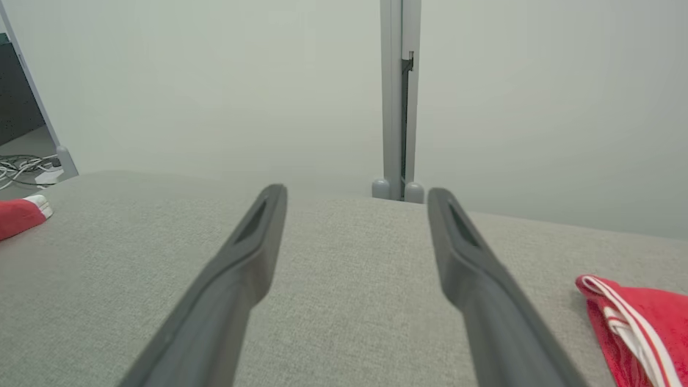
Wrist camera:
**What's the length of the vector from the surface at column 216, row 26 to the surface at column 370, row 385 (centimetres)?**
I get 71.4 cm.

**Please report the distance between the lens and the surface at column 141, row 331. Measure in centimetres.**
I'd say 29.3 cm.

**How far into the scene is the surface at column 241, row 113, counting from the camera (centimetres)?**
That's 79.7 cm.

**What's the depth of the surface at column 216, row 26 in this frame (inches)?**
28.1 in or so.

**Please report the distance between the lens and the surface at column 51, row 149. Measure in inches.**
Its depth is about 65.1 in.

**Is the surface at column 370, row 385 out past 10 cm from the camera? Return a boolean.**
True

